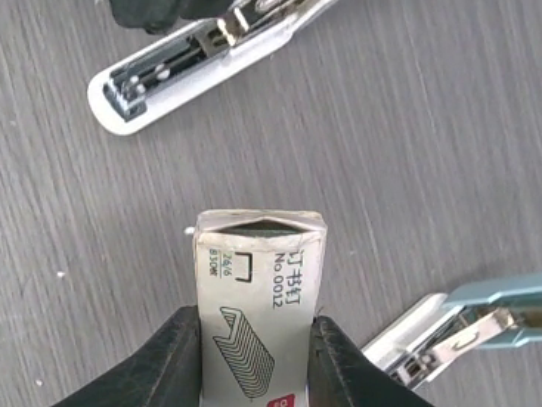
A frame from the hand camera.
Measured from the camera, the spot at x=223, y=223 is thirteen centimetres away.
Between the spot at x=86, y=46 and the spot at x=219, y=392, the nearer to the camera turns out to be the spot at x=219, y=392.
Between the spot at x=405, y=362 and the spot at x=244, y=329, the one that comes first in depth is the spot at x=244, y=329.
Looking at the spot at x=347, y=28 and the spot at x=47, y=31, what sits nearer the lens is the spot at x=47, y=31.
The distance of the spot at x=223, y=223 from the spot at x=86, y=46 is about eighteen centimetres.
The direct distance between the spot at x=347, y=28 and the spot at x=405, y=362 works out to seventeen centimetres.
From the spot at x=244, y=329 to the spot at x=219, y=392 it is two centimetres.
